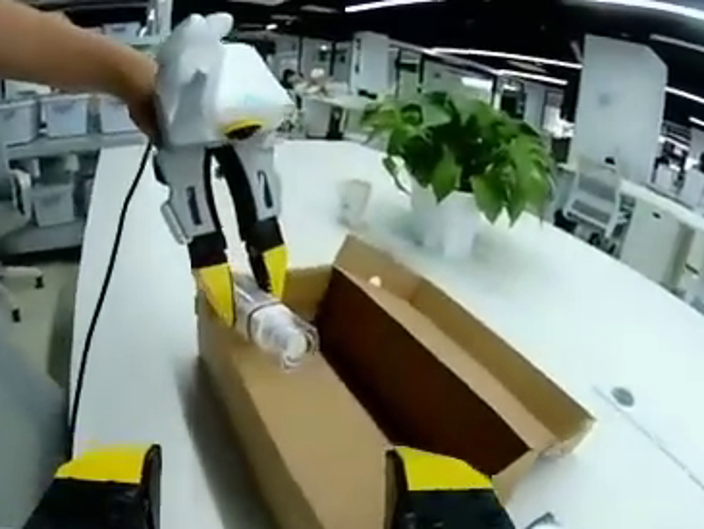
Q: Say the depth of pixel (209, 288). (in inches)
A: Approximately 10.3 inches.
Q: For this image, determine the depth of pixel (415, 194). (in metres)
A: Roughly 0.773 metres from the viewpoint.
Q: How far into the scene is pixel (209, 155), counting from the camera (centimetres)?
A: Roughly 26.1 centimetres.
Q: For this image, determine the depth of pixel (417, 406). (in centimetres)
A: It's roughly 33.7 centimetres from the lens.
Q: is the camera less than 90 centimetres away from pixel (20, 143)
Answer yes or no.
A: no
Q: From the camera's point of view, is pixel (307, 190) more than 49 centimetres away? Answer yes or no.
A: yes
